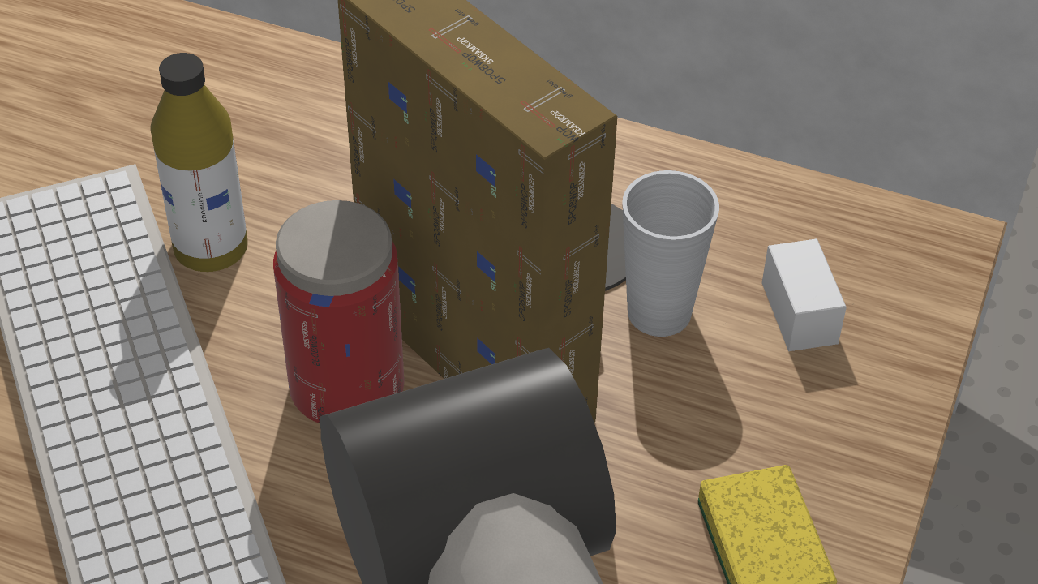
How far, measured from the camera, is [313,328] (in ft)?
3.89

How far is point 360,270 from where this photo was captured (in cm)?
116.1

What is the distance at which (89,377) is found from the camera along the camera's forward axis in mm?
1274

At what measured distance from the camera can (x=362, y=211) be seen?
1.20 m

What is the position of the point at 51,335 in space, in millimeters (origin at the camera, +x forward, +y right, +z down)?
(1300, -334, 31)

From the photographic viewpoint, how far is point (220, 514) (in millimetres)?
1199

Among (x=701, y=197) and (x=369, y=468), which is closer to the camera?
(x=369, y=468)

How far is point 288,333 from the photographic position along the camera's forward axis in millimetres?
1212

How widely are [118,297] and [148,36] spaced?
312 millimetres

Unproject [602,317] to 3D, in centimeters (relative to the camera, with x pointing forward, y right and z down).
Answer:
(119.1, 5.4, 1.7)

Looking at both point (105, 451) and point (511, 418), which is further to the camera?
point (105, 451)

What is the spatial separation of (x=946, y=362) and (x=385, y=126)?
44.9cm

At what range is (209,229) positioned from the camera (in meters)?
1.33

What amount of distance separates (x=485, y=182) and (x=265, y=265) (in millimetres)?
320

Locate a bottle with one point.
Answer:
(197, 169)

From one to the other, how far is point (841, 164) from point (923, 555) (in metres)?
0.44

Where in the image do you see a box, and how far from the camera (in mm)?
(803, 294), 1301 mm

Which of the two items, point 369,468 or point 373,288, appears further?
point 373,288

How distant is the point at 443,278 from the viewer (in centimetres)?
121.6
